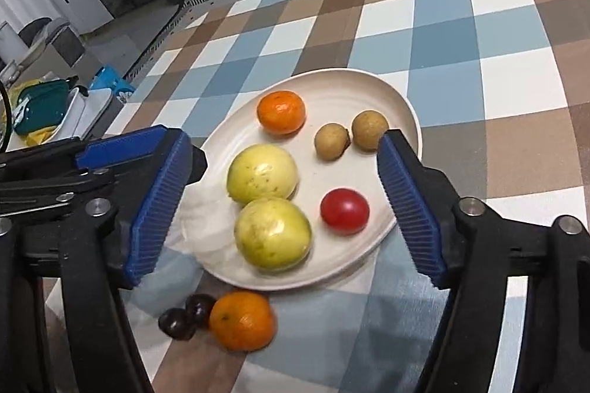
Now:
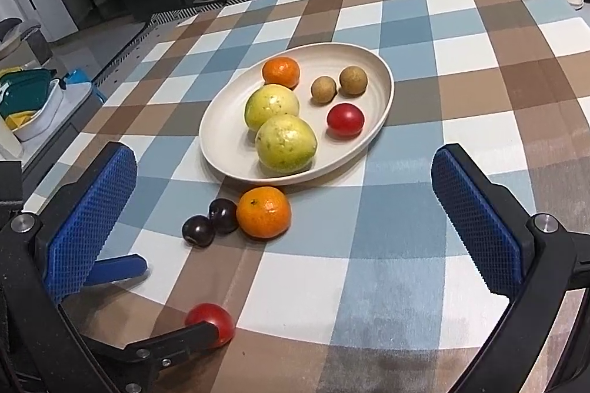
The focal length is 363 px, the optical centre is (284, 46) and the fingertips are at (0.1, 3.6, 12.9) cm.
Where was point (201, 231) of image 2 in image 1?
[177, 327]
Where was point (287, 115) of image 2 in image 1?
[272, 199]
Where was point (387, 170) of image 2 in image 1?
[401, 275]
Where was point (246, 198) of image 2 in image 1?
[219, 309]
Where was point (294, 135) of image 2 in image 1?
[277, 233]
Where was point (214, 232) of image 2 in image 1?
[193, 327]
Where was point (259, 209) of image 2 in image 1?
[232, 325]
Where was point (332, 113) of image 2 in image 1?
[326, 202]
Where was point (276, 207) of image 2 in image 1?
[254, 322]
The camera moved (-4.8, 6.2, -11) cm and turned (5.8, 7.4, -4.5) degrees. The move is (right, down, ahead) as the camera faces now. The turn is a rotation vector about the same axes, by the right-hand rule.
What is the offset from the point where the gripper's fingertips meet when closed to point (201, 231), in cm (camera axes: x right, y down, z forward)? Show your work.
Same point in image 1: (177, 327)
Lens distortion: too large to triangulate
Depth by eye ≈ 27.3 cm
Right of the camera ≈ -7.1 cm
Down from the camera ≈ 15.7 cm
Offset = (right, down, depth) - fingertips = (-7.1, 15.7, 27.3) - (0.1, 3.6, 12.9) = (-7.2, 12.1, 14.4) cm
Between the fingers? no
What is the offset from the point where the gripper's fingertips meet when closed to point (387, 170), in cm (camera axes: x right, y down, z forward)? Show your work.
Same point in image 1: (401, 275)
Lens distortion: too large to triangulate
Depth by eye ≈ 28.8 cm
Right of the camera ≈ 8.8 cm
Down from the camera ≈ 10.6 cm
Offset = (right, down, depth) - fingertips = (8.8, 10.6, 28.8) - (0.1, 3.6, 12.9) = (8.7, 7.0, 15.9) cm
Between the fingers? no
